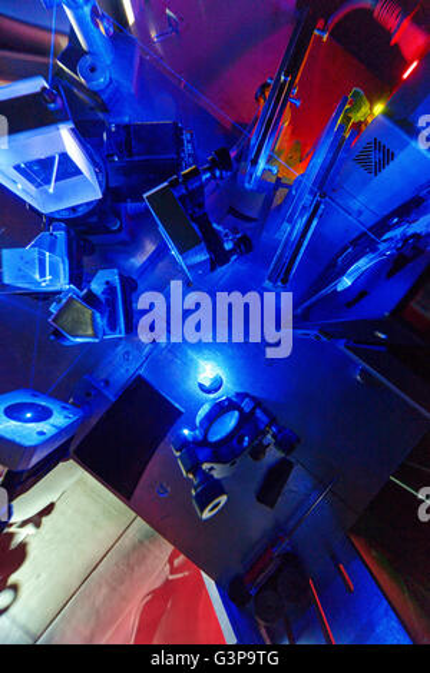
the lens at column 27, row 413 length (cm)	2.5
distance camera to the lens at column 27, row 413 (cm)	20.3
